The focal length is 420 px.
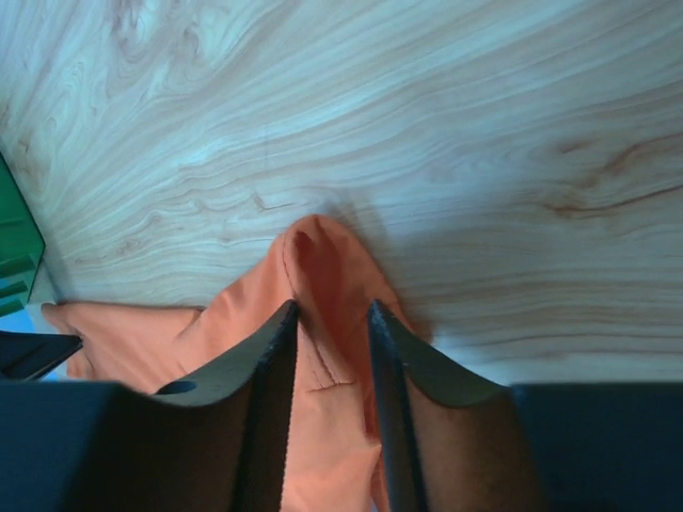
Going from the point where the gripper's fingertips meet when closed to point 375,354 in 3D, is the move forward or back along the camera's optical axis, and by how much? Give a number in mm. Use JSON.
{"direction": "back", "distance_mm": 54}

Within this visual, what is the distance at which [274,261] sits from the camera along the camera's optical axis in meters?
0.170

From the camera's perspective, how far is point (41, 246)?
48.4cm

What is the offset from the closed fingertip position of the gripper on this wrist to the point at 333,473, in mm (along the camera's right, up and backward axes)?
(0, -75, -29)

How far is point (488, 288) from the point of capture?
12.3 centimetres

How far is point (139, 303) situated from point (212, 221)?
0.532 feet

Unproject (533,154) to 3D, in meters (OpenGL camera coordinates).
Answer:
(0.049, 0.025, -0.103)

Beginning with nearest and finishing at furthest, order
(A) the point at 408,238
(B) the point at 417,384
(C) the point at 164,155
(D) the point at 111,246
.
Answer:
(B) the point at 417,384, (A) the point at 408,238, (C) the point at 164,155, (D) the point at 111,246

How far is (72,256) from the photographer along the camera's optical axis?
0.425 meters

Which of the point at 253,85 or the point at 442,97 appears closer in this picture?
the point at 442,97

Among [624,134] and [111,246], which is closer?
[624,134]

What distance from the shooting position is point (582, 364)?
11.2 centimetres

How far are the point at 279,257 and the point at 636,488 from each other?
0.141 m

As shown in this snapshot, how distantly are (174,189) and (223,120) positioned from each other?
0.069 metres

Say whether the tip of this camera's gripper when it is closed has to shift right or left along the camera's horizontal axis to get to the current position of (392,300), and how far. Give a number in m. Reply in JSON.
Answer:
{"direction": "right", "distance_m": 0.021}

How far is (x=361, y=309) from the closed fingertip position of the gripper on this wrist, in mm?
11

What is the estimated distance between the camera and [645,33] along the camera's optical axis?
0.269ft

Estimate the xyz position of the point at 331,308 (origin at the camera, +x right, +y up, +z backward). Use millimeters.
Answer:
(-2, -20, -154)

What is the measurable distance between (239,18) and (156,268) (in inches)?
7.34

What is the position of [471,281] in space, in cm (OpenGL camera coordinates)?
(4.1, -0.8, -12.6)

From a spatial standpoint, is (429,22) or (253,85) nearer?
(429,22)

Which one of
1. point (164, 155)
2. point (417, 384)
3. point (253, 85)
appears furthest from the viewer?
point (164, 155)

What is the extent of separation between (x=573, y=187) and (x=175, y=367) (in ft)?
0.974

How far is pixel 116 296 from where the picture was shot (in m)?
0.366

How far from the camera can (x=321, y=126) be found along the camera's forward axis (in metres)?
0.146

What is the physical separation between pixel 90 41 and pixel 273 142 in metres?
0.166

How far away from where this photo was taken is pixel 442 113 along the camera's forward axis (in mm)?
115
